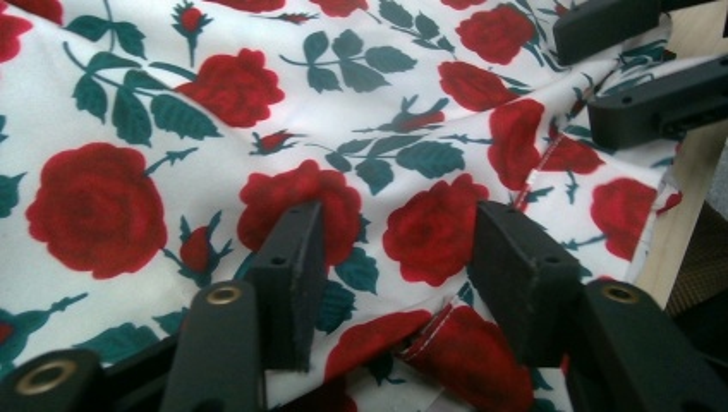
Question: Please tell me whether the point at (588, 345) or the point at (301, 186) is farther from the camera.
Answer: The point at (301, 186).

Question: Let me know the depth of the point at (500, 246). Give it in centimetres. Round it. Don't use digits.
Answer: Eight centimetres.

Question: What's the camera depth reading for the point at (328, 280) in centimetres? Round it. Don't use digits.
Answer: Ten centimetres.

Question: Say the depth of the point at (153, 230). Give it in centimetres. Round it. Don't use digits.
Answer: Nine centimetres.

